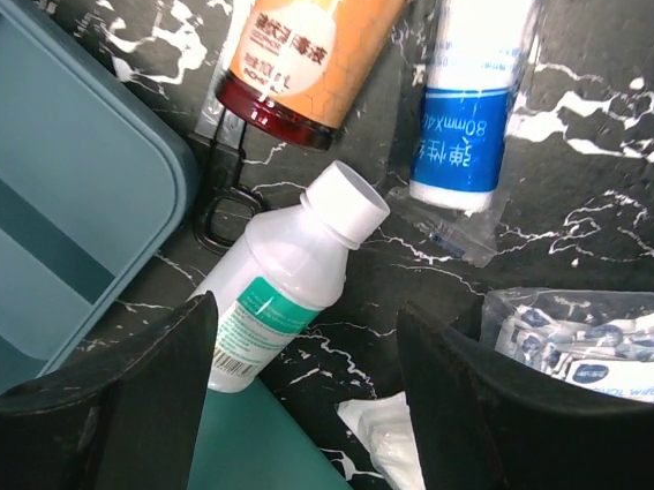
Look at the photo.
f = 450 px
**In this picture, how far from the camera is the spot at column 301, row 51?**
13.4 centimeters.

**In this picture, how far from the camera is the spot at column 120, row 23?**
17.6 centimeters.

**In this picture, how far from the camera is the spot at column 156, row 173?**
18.7 centimeters.

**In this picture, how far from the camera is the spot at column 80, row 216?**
19.7 centimeters.

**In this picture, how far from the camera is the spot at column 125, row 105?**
15.3 centimeters.

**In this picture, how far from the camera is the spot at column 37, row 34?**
14.8 centimeters.

